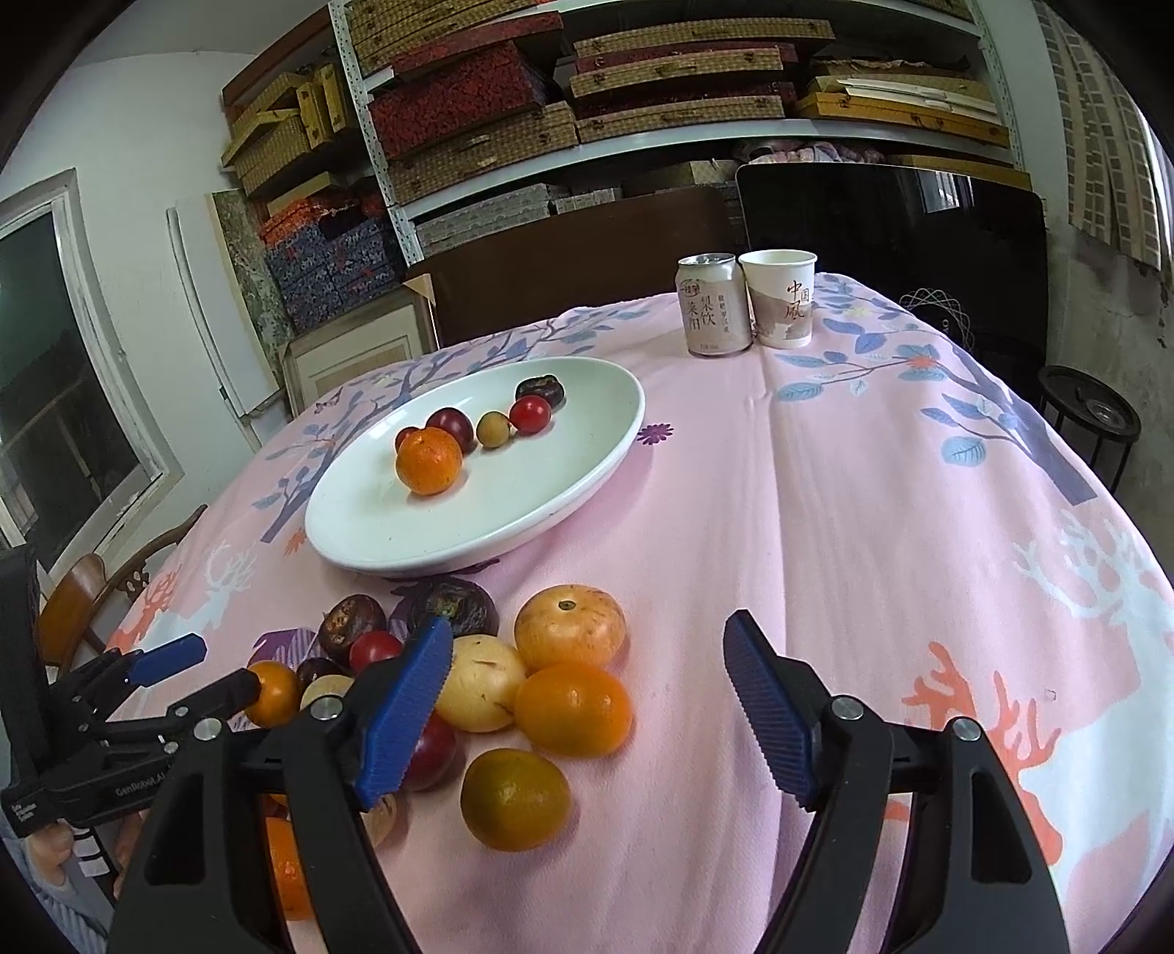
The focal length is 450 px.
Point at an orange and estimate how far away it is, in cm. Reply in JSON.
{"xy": [430, 455], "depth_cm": 28.3}
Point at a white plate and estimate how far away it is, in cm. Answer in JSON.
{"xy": [365, 521], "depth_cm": 29.5}
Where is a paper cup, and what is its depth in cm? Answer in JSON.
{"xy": [780, 276], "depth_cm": 32.0}
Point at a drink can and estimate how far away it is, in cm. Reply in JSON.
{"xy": [711, 286], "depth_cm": 34.7}
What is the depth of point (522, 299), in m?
1.105
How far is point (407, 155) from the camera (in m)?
0.858
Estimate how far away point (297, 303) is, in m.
1.250
